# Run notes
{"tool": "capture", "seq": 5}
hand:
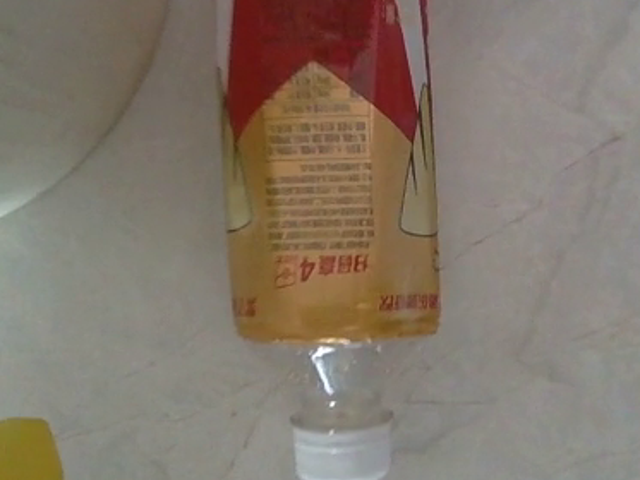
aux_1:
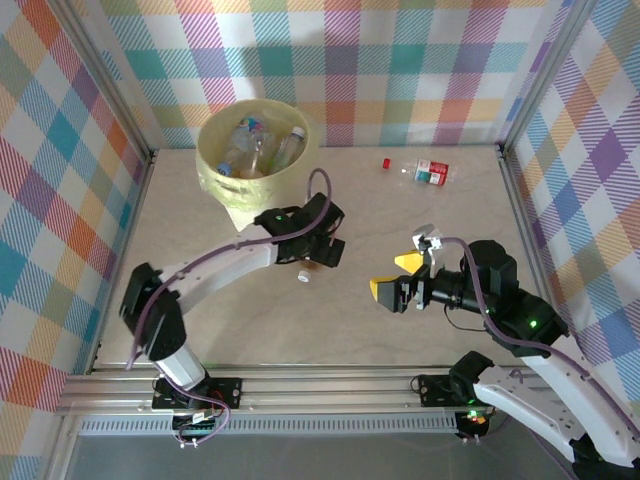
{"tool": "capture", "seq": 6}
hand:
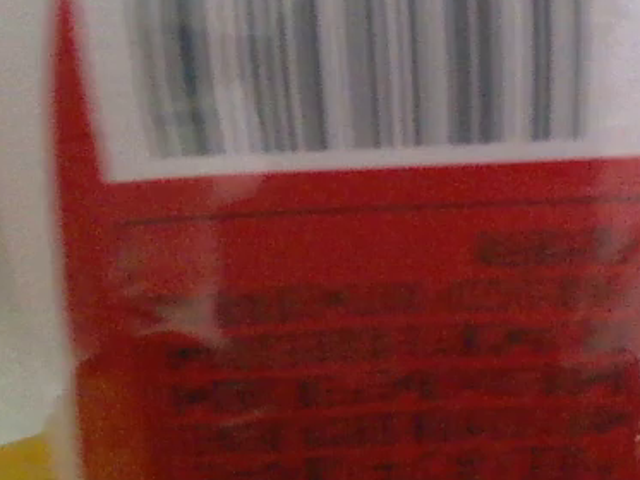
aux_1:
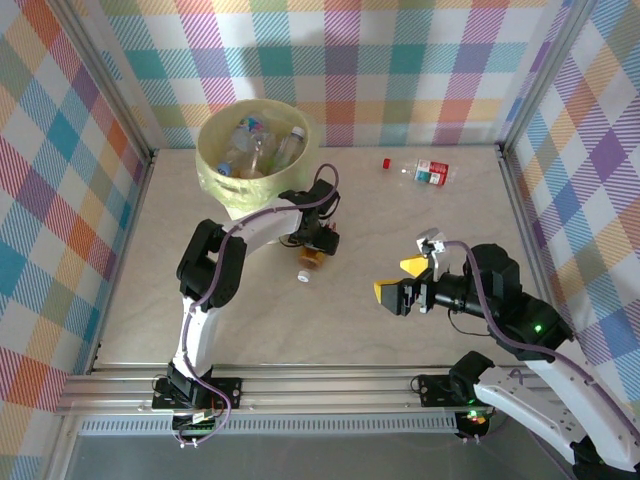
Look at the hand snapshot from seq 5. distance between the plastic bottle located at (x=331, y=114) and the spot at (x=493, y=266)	0.09 m
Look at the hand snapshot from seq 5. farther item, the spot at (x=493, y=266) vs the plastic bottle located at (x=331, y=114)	the spot at (x=493, y=266)
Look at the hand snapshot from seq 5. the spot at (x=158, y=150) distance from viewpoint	0.26 m
